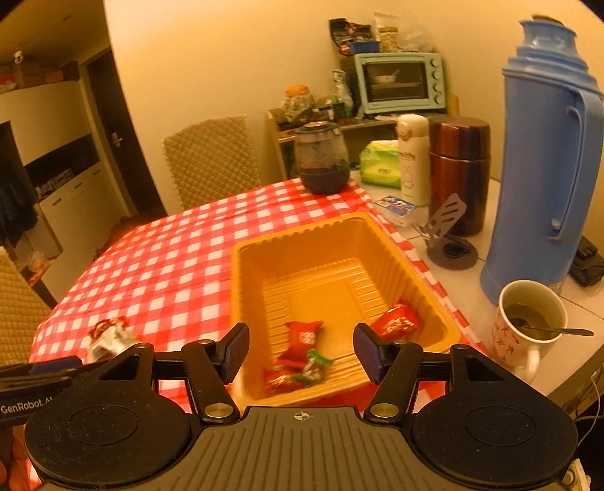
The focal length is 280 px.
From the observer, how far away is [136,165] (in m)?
2.771

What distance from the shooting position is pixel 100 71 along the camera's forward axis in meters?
2.032

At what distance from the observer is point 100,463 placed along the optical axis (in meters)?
0.032

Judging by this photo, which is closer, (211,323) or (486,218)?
(211,323)

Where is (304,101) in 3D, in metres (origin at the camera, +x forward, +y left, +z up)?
(1.185, -0.018, 0.754)

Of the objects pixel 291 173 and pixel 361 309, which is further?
pixel 291 173

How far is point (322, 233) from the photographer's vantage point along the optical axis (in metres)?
0.432

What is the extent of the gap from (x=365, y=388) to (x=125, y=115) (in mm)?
3449

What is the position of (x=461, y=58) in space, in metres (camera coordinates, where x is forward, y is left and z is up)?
(0.862, -0.715, 0.901)

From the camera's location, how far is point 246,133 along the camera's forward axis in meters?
1.208

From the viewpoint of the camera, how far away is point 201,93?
1.235 metres

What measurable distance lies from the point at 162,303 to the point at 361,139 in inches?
51.52

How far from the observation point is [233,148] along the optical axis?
4.050 feet

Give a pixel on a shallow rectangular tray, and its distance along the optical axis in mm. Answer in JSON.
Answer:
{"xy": [241, 272], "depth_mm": 383}

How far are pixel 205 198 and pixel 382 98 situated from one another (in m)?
0.978

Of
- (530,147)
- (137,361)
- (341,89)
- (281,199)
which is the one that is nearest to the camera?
(137,361)

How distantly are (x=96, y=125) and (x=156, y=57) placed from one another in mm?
2014

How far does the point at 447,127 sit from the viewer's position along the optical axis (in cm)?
36.6
